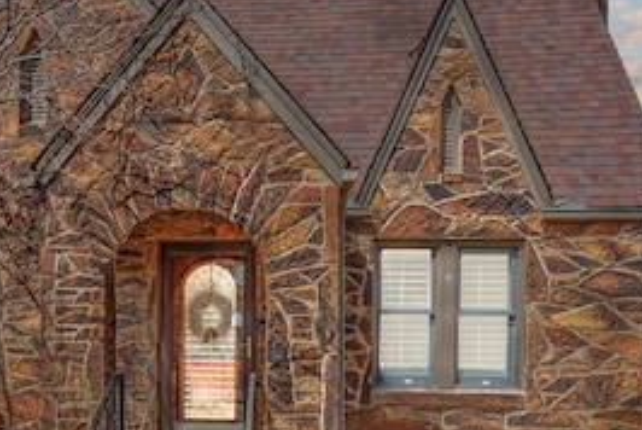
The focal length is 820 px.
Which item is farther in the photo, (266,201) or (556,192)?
(556,192)

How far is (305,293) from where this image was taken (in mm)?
7318

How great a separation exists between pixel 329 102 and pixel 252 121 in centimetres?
433

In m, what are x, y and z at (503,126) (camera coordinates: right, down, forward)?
(2.14, -1.03, 10.56)

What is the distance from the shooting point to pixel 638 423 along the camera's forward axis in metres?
10.3

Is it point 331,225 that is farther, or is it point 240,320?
point 240,320

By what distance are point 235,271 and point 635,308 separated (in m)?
4.75

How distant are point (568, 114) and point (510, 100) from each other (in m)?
1.09

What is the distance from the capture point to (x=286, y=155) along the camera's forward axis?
7429 mm

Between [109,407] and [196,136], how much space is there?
2.70m

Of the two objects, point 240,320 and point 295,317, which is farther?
point 240,320

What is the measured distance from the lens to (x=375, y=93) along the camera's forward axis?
1176 centimetres

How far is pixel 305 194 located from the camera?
7.41 metres

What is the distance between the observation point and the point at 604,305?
34.0ft

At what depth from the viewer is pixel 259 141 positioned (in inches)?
293

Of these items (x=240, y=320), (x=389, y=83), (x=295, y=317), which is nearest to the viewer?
(x=295, y=317)

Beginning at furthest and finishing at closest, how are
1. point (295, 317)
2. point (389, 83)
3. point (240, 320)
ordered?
point (389, 83) > point (240, 320) > point (295, 317)

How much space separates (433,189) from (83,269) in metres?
4.73

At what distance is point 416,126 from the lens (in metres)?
10.5

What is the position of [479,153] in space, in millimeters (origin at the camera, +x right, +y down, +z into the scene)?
(1861, -714, 10534)

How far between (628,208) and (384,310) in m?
3.00

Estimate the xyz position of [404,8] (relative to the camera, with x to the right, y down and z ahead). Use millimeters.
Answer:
(1195, -3101, 13281)

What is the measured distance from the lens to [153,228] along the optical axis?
364 inches
